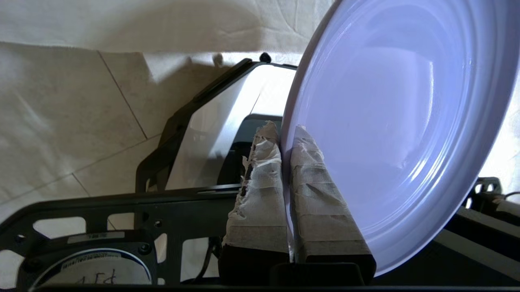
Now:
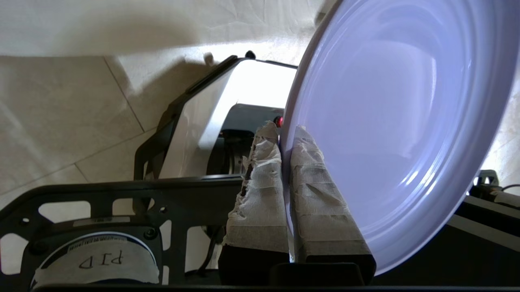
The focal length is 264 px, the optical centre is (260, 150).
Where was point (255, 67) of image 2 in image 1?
[272, 72]
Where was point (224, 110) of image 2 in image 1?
[237, 119]
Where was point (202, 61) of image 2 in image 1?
[211, 62]
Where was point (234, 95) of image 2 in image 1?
[248, 103]
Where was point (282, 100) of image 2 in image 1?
hidden
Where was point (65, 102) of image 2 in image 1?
[61, 108]
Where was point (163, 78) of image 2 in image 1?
[168, 81]
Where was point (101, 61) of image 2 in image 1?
[100, 63]
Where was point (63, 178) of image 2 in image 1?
[60, 189]
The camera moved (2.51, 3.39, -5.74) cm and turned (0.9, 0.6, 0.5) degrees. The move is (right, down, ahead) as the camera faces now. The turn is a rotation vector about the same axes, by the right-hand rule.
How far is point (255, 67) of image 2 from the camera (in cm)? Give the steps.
In image 1: (272, 72)
Lens distortion: small
Corrected for the turn = (272, 72) rotated by (-0.9, -0.6, -0.5) degrees = (269, 76)
Shift in x = 269 − 255 = 14 px
Pixels from centre = 269 − 260 = 9 px
Depth = (focal length × move right − pixels from centre × move ahead) / shift = (264 × 2.51 − 9 × (-5.74)) / 14 = (662.64 − (-51.66)) / 14 = 714.3 / 14 = 51.0 cm
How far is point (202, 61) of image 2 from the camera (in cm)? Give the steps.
In image 1: (211, 62)
Lens distortion: small
Corrected for the turn = (211, 62) rotated by (-0.9, -0.6, -0.5) degrees = (208, 67)
Shift in x = 208 − 202 = 6 px, too small to triangulate
Depth by eye ≈ 69.3 cm
